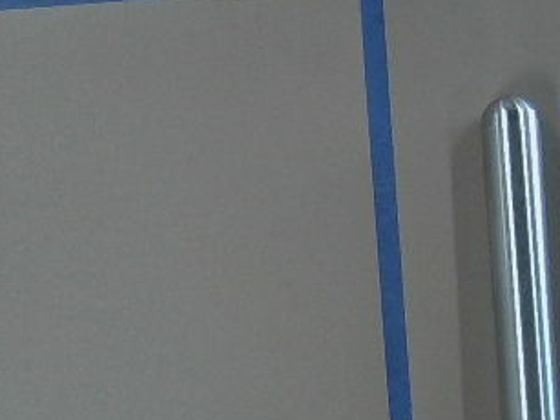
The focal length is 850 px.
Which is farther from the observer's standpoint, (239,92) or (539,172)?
(239,92)

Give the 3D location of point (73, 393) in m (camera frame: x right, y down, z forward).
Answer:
(-0.089, 0.080, 0.375)

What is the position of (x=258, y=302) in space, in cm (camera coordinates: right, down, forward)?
(-0.9, 4.0, 36.9)

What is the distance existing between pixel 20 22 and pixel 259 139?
0.373ft

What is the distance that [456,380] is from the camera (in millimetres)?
361

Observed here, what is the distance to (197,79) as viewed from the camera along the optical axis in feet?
1.23

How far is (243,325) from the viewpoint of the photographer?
0.37 m

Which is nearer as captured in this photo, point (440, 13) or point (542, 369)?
point (542, 369)

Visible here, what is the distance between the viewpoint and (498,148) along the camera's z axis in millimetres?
348

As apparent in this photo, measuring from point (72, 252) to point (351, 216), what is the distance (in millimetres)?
122

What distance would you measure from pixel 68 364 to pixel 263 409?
0.09 m

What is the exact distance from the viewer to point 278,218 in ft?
1.21

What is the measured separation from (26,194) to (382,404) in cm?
17.9

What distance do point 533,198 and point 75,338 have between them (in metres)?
0.20

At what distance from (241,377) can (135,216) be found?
0.273ft

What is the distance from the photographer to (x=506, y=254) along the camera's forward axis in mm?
347

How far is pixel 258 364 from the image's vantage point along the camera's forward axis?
0.37m

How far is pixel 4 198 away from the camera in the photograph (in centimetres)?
38.0

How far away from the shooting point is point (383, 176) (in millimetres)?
365

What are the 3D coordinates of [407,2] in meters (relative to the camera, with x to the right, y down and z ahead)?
(0.055, -0.089, 0.366)

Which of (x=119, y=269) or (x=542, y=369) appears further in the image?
(x=119, y=269)
